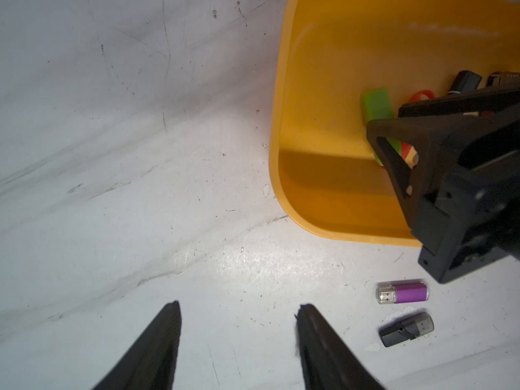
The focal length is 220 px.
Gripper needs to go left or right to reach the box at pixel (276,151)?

right

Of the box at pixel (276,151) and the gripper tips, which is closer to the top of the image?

the box at pixel (276,151)

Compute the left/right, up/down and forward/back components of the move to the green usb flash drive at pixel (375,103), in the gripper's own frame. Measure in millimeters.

right by 108 mm, then up by 68 mm, then forward by 126 mm

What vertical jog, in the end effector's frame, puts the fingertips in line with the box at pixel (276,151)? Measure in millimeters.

up by 48 mm

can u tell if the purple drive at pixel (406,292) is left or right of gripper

right

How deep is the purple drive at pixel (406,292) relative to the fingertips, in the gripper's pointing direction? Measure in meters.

0.092 m

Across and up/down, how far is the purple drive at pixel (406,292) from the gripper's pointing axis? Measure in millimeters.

right by 165 mm, then down by 96 mm

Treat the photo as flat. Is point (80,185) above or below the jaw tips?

above

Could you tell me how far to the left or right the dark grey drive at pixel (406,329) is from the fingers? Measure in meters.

right by 0.171 m

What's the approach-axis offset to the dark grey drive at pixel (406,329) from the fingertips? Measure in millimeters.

81 mm

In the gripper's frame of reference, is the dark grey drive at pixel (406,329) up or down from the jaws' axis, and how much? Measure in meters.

down by 0.135 m

